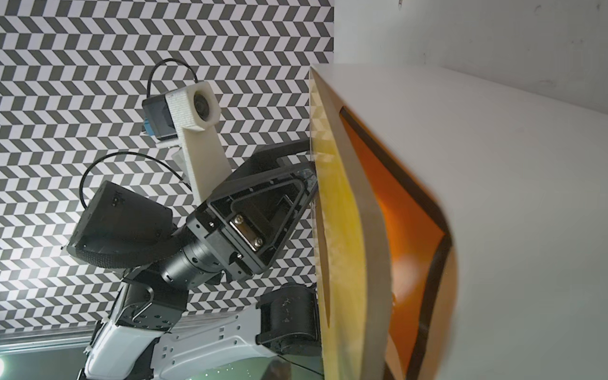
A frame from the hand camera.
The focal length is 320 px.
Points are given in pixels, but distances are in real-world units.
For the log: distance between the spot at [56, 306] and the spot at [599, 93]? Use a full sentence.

The direct distance between the spot at [56, 306] and the spot at [599, 93] works out to 92.2 centimeters.

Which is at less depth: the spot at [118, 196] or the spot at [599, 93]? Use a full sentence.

Of the spot at [599, 93] and the spot at [118, 196], the one nearer the lens is the spot at [599, 93].

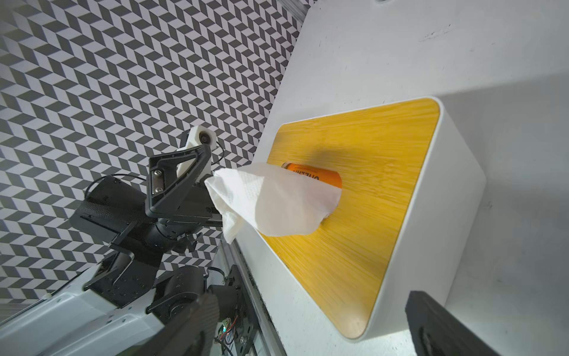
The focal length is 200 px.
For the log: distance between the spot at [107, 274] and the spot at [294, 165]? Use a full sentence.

The direct distance between the spot at [107, 274] and the spot at [294, 165] works out to 30.0 centimeters.

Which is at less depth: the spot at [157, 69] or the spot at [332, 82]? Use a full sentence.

Of the spot at [332, 82] and the spot at [157, 69], the one nearer the lens is the spot at [332, 82].

